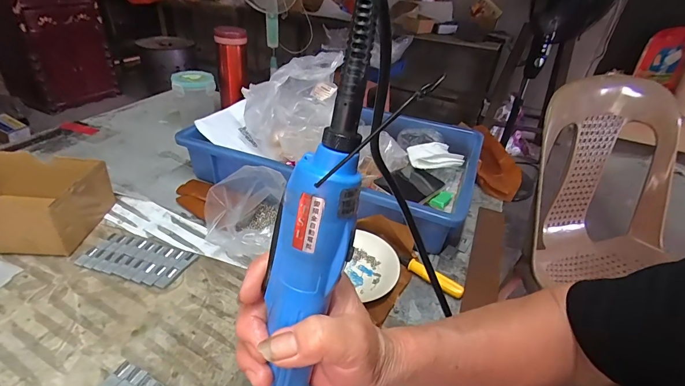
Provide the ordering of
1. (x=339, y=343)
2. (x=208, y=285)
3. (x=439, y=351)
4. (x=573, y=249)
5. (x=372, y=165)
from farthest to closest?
(x=573, y=249)
(x=372, y=165)
(x=208, y=285)
(x=439, y=351)
(x=339, y=343)

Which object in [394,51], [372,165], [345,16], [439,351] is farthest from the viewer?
[345,16]

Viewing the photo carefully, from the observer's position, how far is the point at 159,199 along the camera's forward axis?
0.541 metres

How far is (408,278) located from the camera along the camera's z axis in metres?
0.427

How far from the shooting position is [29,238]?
40.7 centimetres

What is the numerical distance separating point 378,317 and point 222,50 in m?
0.629

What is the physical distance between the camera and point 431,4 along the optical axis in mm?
1958

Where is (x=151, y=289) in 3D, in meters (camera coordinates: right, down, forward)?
(-0.215, 0.108, 0.398)

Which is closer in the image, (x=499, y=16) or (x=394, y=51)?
(x=394, y=51)

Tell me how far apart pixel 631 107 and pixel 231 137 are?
84.5cm

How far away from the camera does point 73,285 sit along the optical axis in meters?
0.398

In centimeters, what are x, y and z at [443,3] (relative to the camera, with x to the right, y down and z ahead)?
(56.2, -105.1, 195.9)

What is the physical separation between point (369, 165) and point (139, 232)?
34.7 cm

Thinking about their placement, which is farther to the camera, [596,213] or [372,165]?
[596,213]

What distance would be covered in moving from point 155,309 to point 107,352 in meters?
0.055

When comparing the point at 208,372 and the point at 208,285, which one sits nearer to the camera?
the point at 208,372

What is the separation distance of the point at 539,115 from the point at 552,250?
1.837m

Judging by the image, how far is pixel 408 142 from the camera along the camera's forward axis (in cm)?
64.2

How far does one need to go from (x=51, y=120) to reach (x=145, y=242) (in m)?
2.445

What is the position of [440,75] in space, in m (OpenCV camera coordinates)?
(0.624, -0.746, 2.256)

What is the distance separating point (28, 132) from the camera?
6.978 feet

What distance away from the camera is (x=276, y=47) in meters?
2.391

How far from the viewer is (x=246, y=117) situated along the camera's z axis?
0.580 metres
